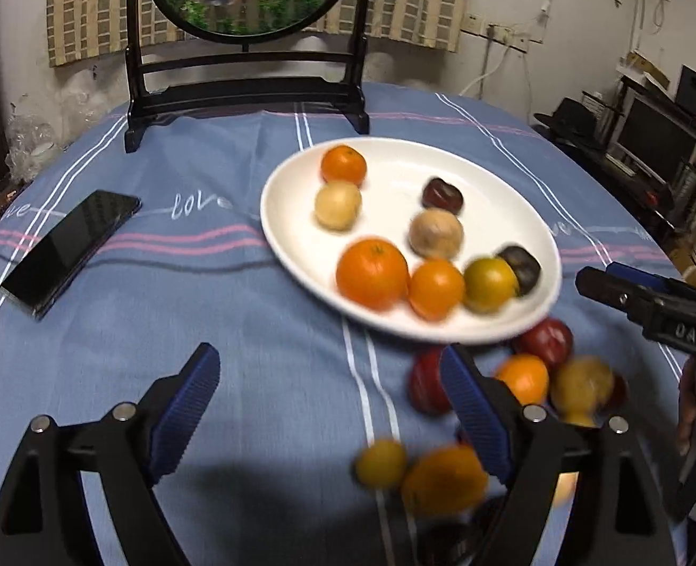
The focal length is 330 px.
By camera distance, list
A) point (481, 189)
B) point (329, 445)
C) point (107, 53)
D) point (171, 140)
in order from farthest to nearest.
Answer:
point (107, 53)
point (171, 140)
point (481, 189)
point (329, 445)

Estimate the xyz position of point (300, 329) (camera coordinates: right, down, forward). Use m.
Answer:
(-0.029, 0.029, 0.198)

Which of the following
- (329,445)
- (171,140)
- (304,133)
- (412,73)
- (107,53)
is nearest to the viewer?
(329,445)

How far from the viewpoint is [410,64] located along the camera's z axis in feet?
3.157

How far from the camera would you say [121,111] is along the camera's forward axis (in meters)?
0.410

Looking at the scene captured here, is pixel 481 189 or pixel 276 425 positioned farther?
pixel 481 189

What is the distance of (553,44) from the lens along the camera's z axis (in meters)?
0.901

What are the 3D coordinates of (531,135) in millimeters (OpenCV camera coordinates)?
(365, -278, 517)

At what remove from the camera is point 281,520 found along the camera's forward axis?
12.1cm

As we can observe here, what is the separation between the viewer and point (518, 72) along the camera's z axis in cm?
100.2

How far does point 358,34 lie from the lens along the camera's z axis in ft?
1.245

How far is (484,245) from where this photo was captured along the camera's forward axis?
27.6 centimetres

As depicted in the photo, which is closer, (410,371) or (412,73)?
(410,371)

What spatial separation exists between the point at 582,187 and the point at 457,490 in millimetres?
500

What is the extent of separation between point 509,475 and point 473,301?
153 millimetres

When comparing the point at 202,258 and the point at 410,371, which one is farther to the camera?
the point at 202,258

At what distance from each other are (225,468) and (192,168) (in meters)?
0.295

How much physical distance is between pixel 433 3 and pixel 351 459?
115.5 cm

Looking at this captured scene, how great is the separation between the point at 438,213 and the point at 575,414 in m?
0.176

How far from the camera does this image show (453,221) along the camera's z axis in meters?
0.240

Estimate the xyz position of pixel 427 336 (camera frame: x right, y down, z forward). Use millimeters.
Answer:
(42, 28, 168)

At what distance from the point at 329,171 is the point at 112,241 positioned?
0.672 feet

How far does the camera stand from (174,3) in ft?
0.888
